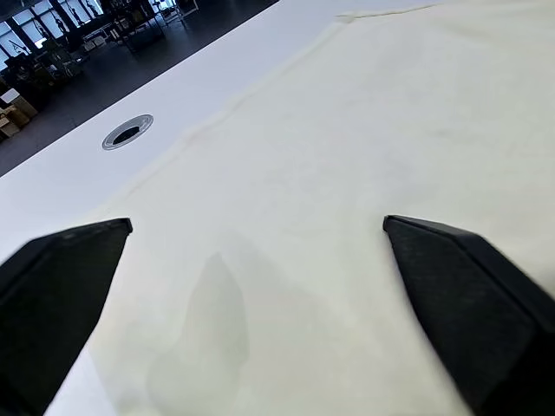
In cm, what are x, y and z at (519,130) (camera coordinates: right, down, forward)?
(11.7, -4.3, 12.5)

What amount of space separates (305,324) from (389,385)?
0.104 feet

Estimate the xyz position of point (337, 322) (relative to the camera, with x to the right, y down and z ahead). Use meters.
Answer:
(0.022, 0.037, 0.095)

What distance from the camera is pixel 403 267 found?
0.284ft

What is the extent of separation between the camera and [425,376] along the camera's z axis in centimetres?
7.8

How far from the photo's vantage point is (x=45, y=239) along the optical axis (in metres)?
0.065

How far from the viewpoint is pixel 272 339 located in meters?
0.099

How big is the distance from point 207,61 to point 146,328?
368 mm

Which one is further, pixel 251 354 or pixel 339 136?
pixel 339 136

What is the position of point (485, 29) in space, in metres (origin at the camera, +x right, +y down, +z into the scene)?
(0.156, -0.141, 0.192)

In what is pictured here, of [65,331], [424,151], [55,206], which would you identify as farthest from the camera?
[55,206]

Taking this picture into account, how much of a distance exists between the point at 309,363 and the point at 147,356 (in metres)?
0.070

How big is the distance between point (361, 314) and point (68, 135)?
43.1 centimetres

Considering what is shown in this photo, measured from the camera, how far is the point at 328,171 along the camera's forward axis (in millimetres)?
149

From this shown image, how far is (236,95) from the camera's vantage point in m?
0.264

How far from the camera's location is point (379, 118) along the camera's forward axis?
16.5 centimetres

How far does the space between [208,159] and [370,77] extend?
139mm

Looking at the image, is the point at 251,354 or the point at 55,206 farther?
the point at 55,206

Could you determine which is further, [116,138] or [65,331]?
[116,138]

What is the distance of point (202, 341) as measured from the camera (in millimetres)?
109

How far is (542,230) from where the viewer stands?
9.4cm

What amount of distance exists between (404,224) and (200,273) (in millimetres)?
95

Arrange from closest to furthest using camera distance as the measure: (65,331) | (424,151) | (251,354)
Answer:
(65,331) → (251,354) → (424,151)
